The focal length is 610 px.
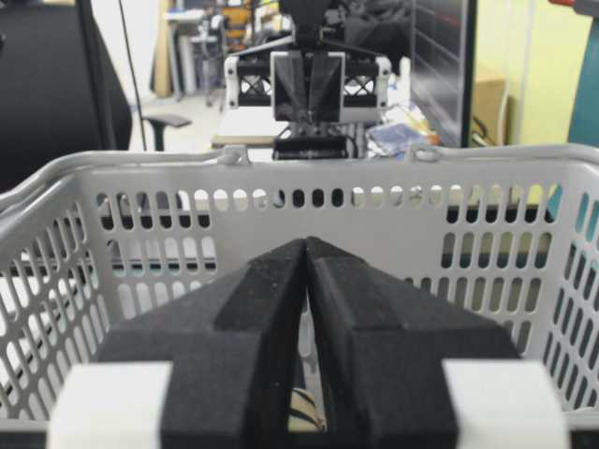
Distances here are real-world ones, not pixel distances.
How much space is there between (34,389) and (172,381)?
0.284 m

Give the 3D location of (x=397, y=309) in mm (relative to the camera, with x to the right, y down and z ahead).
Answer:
(16, 12, 97)

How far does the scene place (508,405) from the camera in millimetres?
78

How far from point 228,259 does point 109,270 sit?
0.283 ft

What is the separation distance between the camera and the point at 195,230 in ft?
1.425

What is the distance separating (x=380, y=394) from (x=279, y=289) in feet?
0.140

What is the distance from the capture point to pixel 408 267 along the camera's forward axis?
1.460ft

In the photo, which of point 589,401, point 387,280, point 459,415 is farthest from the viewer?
point 589,401

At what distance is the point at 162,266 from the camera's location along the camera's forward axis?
17.62 inches

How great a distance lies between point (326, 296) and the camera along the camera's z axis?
0.398ft

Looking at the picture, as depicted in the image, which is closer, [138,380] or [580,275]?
[138,380]

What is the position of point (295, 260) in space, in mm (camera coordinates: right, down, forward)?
(0, 6, 144)

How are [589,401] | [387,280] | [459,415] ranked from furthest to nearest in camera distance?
[589,401], [387,280], [459,415]

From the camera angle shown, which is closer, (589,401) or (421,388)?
(421,388)

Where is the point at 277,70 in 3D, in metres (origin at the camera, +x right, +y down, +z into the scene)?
(-0.015, -0.131, 0.489)

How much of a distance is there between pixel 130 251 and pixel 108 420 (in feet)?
1.220

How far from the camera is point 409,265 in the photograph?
1.453ft

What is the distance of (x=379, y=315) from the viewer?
0.310 feet

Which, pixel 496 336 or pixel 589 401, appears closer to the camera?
pixel 496 336

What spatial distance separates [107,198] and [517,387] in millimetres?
383

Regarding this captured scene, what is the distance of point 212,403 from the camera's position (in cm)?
7.8

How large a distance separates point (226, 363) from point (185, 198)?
34.7cm

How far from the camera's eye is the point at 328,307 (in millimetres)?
118
